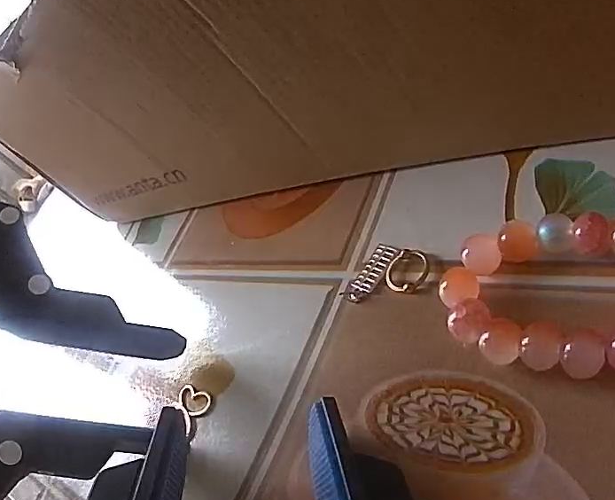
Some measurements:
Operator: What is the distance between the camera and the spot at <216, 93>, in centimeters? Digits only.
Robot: 16.3
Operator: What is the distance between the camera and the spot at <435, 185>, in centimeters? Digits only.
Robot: 15.6
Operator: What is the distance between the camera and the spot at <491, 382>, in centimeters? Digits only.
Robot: 11.0
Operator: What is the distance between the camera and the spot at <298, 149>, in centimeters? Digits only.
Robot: 17.6
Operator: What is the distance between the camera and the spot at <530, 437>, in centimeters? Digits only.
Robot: 9.8
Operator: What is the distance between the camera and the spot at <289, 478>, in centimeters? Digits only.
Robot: 12.4
